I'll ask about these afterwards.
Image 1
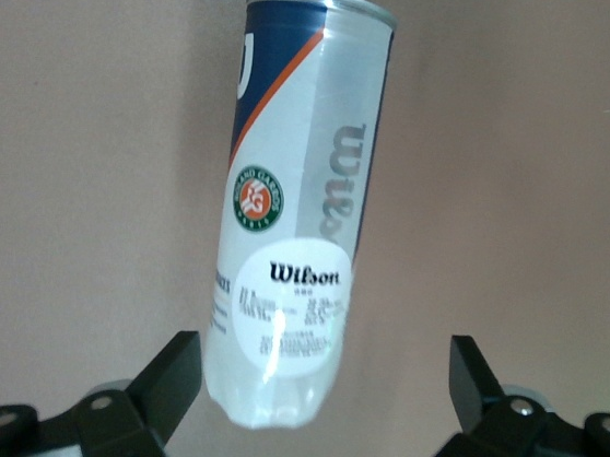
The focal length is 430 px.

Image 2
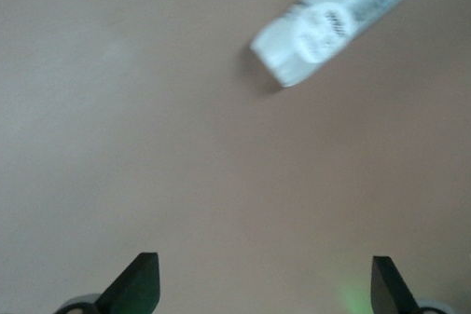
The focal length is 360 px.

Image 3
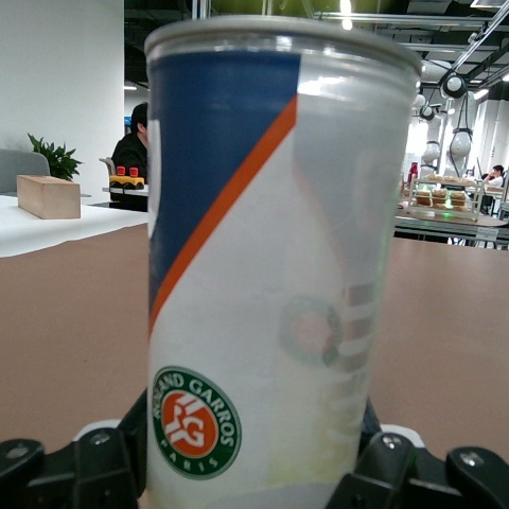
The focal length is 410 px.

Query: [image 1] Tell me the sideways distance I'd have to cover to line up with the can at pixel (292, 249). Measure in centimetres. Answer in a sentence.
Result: The side-to-side move that centers the gripper on the can at pixel (292, 249) is 1.7 cm left.
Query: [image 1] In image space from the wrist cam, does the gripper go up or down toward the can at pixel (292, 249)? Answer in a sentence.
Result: For pointing at the can at pixel (292, 249), the required shift in the wrist image is up.
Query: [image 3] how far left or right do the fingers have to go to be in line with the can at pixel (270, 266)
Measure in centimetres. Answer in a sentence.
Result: Compared with the fingertips, the can at pixel (270, 266) sits off to the side by 0.8 cm right.
